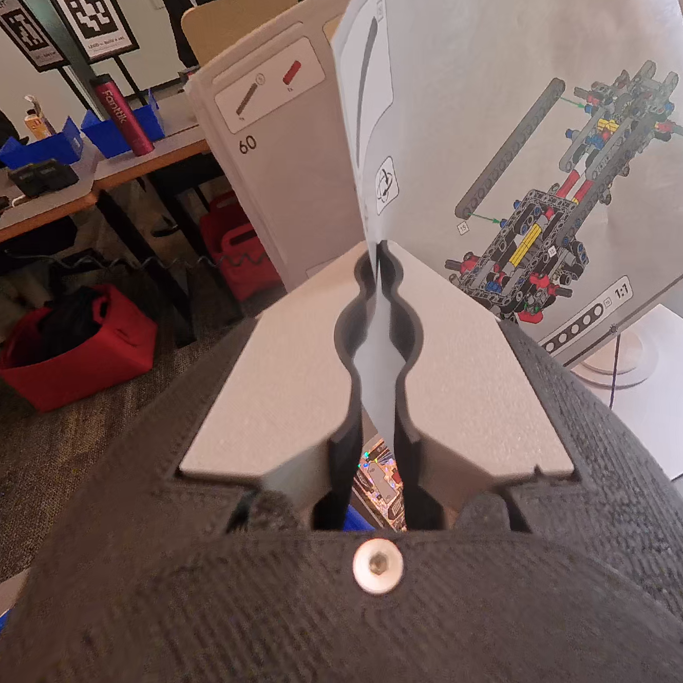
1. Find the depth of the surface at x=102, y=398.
170.7 centimeters
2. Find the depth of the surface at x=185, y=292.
203.8 centimeters
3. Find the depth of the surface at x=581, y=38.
15.3 centimeters
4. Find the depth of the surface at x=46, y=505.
145.0 centimeters
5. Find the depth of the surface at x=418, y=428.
7.3 centimeters
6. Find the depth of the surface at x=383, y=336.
16.3 centimeters
